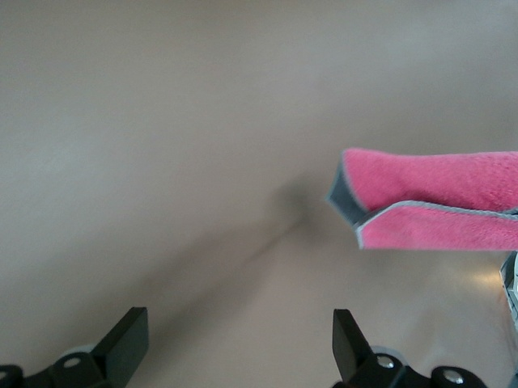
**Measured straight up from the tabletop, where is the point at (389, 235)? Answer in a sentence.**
It's 0.176 meters up.

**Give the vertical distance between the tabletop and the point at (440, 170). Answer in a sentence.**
Its height is 0.222 meters.

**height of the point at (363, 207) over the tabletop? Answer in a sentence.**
Its height is 0.160 meters.

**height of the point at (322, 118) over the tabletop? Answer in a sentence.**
It's 0.000 meters up.

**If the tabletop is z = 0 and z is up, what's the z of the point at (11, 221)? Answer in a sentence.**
Its height is 0.000 meters.

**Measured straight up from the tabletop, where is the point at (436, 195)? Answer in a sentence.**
Its height is 0.219 meters.

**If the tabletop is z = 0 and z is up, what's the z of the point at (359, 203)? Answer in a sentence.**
It's 0.157 meters up.

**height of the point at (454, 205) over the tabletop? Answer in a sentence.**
Its height is 0.230 meters.

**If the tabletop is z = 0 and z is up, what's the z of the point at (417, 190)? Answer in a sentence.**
Its height is 0.207 meters.

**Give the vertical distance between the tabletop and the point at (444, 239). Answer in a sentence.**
It's 0.217 meters up.

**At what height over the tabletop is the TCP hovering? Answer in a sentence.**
I'd estimate 0.225 meters.

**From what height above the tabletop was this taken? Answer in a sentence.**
It's 0.374 meters up.

